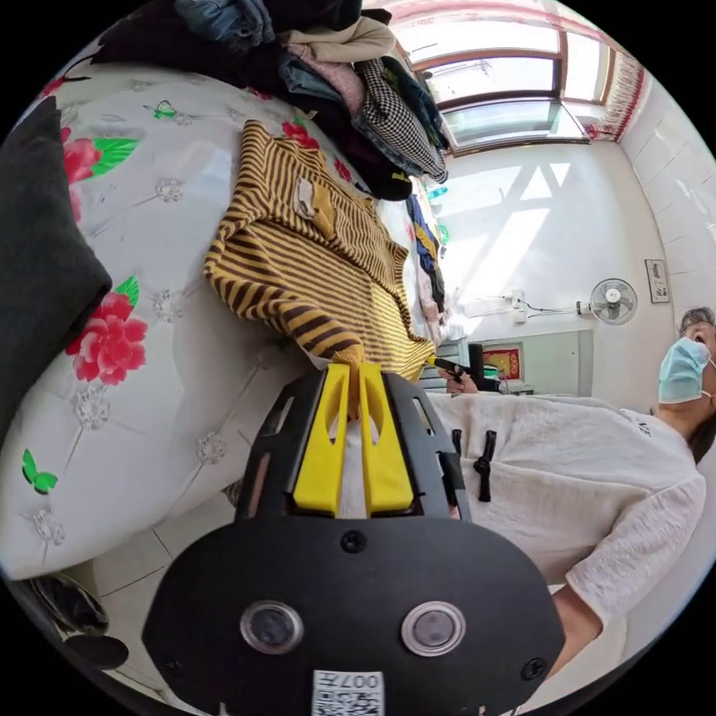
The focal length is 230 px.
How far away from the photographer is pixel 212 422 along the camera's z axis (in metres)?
0.208

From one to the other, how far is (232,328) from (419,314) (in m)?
0.860

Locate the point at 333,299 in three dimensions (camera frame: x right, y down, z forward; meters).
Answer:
(-0.047, -0.111, 0.427)

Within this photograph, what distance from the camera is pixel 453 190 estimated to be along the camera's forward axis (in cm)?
199.8

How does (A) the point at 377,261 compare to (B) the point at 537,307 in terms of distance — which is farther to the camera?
(B) the point at 537,307

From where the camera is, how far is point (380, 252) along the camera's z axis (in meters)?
0.598

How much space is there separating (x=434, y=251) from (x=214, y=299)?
131.2 cm

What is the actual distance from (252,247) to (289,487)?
299mm

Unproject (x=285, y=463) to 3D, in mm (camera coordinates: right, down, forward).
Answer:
(-24, 35, 69)

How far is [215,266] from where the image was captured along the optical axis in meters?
0.222

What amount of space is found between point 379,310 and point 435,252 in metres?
0.919

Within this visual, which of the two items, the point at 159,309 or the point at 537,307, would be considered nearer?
the point at 159,309

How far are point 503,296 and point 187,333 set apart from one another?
2591 millimetres

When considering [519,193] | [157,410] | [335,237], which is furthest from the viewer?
[519,193]

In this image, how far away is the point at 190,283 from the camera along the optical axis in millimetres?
205

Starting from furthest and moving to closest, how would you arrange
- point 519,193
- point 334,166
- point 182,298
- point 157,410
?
point 519,193
point 334,166
point 182,298
point 157,410

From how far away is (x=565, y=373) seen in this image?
217.7cm

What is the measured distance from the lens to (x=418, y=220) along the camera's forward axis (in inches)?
49.02

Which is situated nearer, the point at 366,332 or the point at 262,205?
the point at 262,205

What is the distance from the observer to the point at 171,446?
16.5cm

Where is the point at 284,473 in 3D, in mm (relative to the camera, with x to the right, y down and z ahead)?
(-24, 37, 66)

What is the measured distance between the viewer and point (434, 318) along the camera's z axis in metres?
1.052

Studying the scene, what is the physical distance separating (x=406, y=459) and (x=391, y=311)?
62.2 cm
